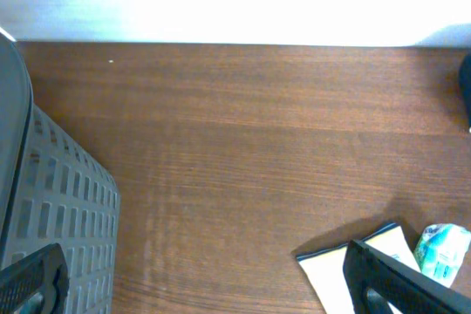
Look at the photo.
The grey perforated plastic basket at x=10, y=213 — left of the gripper or not? Yes or no?
=> Yes
How far ahead of the fingertips, in the direction they point, is the grey perforated plastic basket at x=10, y=213, in cm?
=> 6.2 centimeters
